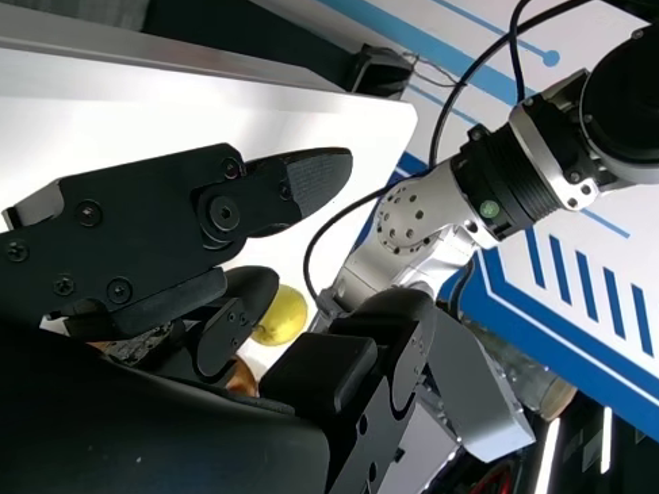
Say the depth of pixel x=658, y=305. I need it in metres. 0.901 m or so.
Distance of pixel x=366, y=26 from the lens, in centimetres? Somewhere near 116.1 cm.
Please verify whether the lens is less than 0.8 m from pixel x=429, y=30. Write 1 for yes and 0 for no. 0
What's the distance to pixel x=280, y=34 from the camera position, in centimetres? Looks like 106.4 cm.
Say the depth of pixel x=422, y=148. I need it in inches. Maybe 45.1 in.
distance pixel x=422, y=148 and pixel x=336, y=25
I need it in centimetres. That's roughly 33.7 cm.
